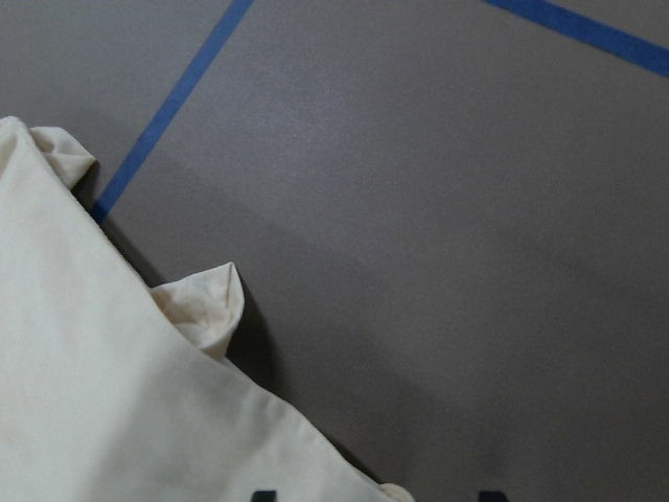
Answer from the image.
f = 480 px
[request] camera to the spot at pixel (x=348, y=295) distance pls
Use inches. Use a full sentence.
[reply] The range from the camera to the spot at pixel (x=348, y=295) is 7.4 inches.
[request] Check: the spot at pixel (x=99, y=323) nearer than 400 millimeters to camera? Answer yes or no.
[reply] yes
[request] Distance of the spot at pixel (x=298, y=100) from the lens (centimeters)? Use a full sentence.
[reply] The camera sees the spot at pixel (x=298, y=100) at a depth of 21.2 centimeters.
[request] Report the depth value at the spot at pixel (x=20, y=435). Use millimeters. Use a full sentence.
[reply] The distance between the lens and the spot at pixel (x=20, y=435) is 197 millimeters.
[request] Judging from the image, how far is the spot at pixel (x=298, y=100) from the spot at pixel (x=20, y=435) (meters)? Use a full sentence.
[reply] The real-world distance between the spot at pixel (x=298, y=100) and the spot at pixel (x=20, y=435) is approximately 0.182 meters.
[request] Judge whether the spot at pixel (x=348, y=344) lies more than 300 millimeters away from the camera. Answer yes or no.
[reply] no
